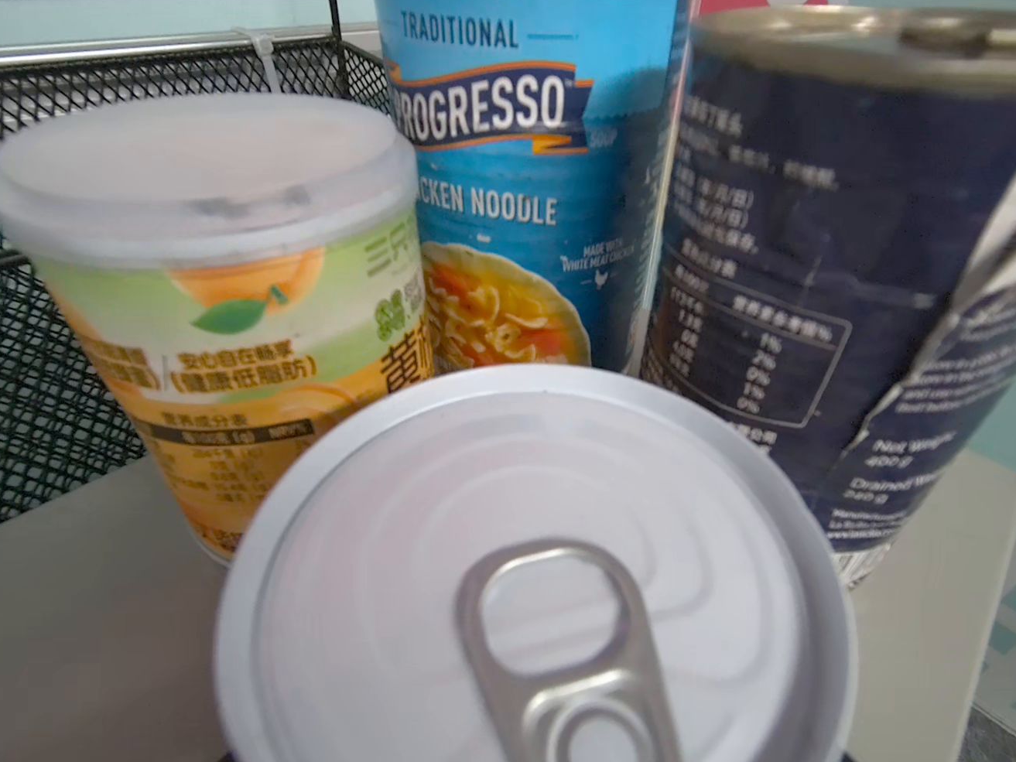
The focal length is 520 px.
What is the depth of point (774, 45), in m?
0.075
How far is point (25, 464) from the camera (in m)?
0.149
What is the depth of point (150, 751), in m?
0.103
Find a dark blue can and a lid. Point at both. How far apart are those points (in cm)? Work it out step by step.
Dark blue can: at (918, 160), depth ~ 6.8 cm
Lid: at (535, 499), depth ~ 7.1 cm
Offset in the image plane ~ 6.6 cm
Depth offset = 7.1 - 6.8 = 0.3 cm
Total distance = sqrt(offset in the image plane**2 + depth offset**2) = sqrt(6.6**2 + 0.3**2) = 6.6 cm
